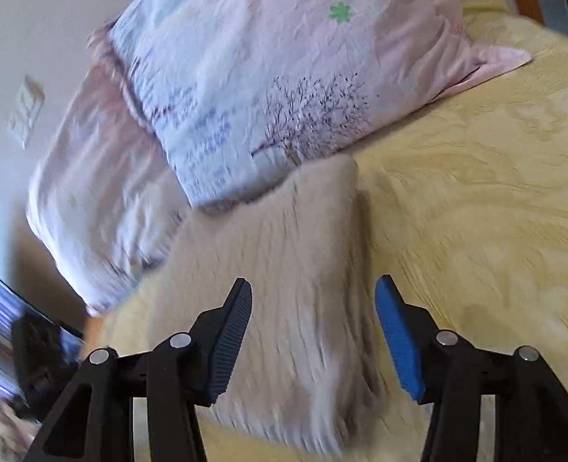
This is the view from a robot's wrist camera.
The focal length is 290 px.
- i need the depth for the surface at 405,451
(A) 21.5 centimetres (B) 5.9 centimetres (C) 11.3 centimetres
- C
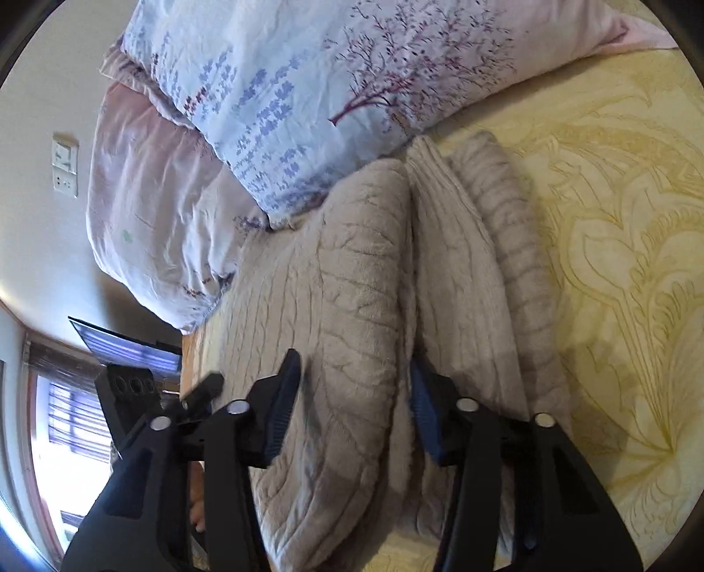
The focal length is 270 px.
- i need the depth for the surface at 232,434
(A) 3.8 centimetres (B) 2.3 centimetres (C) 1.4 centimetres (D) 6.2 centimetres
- D
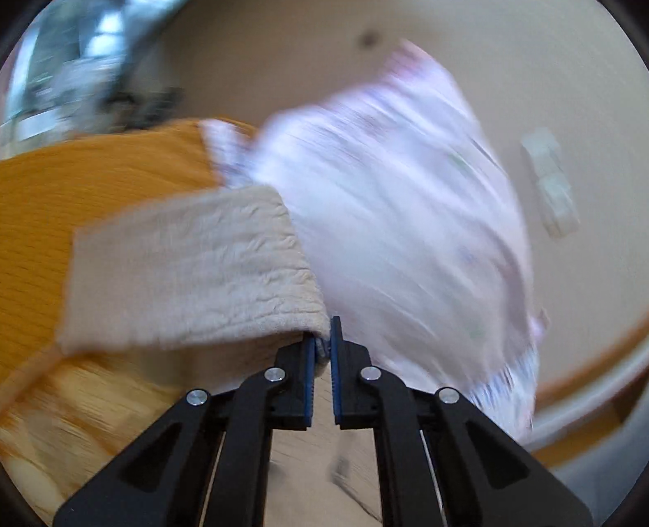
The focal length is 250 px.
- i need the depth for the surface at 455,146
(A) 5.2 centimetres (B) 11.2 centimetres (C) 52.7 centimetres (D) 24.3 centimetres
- D
